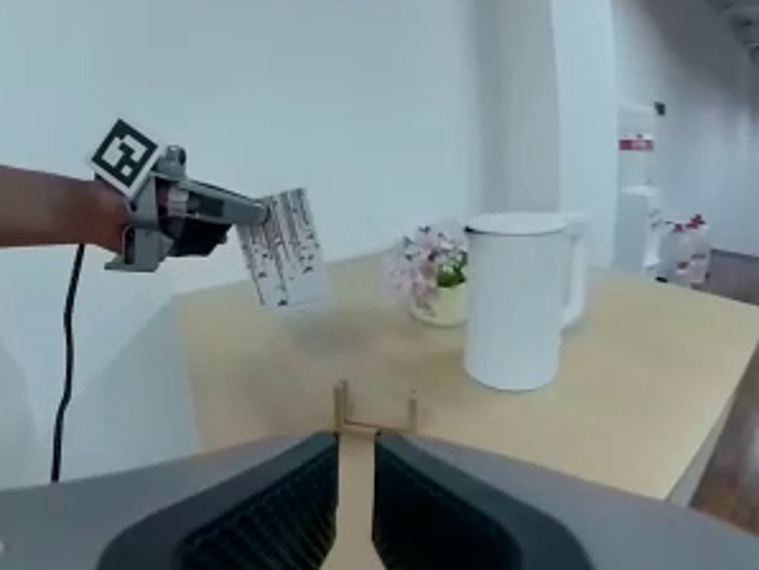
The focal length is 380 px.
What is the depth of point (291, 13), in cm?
101.5
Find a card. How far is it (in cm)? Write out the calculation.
Position in the image: (283, 248)
Endpoints: (269, 196), (296, 310)
Size in pixels = √((296 - 269)² + (310 - 196)²) = 117 px
Real size ≈ 13.4 cm
Distance = focal length × real size / size in pixels = 380 × 13.4 / 117 = 43.5 cm
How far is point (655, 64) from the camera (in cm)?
212.5
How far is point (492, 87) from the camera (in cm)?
141.6
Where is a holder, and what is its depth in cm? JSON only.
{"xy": [365, 426], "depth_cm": 43.6}
